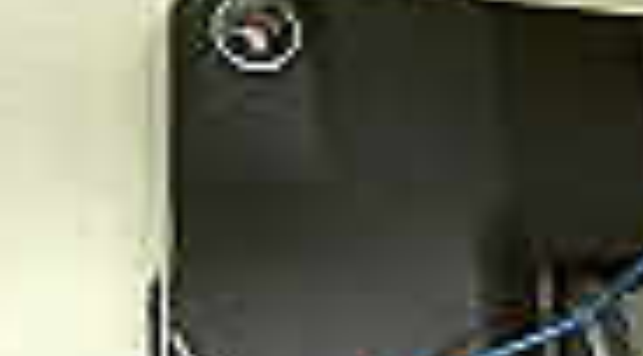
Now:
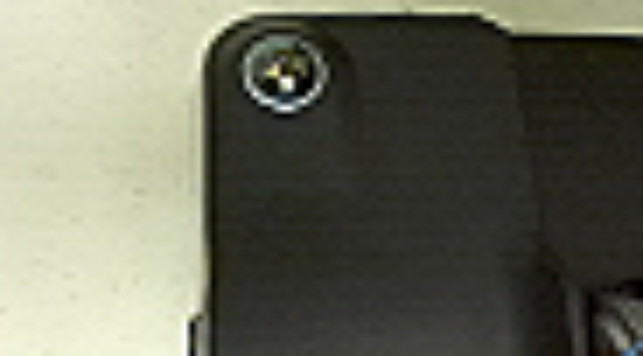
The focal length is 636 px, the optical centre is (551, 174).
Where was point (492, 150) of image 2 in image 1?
[469, 124]
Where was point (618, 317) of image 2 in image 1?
[583, 296]
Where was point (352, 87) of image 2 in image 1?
[327, 51]
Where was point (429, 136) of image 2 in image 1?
[405, 106]
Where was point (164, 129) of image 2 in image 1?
[111, 70]
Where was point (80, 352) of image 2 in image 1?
[17, 301]
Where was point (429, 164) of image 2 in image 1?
[404, 135]
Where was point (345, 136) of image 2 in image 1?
[319, 101]
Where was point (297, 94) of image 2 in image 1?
[268, 54]
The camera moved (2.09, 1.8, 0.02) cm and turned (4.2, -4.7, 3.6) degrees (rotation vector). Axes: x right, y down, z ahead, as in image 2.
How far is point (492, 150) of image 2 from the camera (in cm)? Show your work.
Same point in image 1: (469, 124)
Lens distortion: small
Without the rotation = (469, 124) rotated by (-4.2, 4.7, -3.6) degrees = (520, 174)
Disparity in x = 520 - 492 = 28 px
Pixels from centre = 520 - 551 = -31 px
Depth = (focal length * move right - pixels from centre * move ahead) / disparity = (636 * 2.09 - (-31) * 0.02) / 28 = (1329.24 - (-0.62)) / 28 = 1329.86 / 28 = 47.5 cm
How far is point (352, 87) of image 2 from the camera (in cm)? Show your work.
Same point in image 1: (327, 51)
Lens distortion: small
Without the rotation = (327, 51) rotated by (-4.2, 4.7, -3.6) degrees = (381, 113)
Disparity in x = 381 - 352 = 29 px
Pixels from centre = 381 - 551 = -170 px
Depth = (focal length * move right - pixels from centre * move ahead) / disparity = (636 * 2.09 - (-170) * 0.02) / 29 = (1329.24 - (-3.4)) / 29 = 1332.64 / 29 = 46.0 cm
